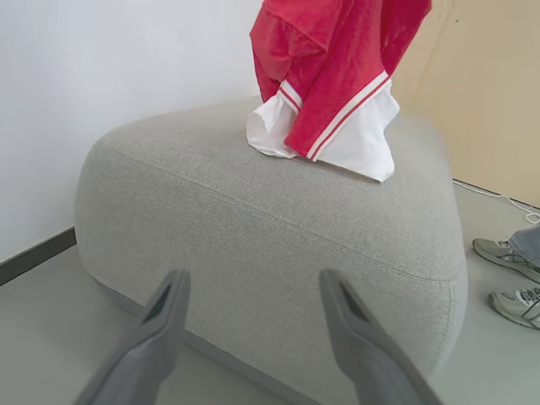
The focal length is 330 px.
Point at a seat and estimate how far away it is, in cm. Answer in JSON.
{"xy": [262, 220], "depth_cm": 37.1}
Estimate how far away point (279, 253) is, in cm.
36.5
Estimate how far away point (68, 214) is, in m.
0.700
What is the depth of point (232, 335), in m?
0.429
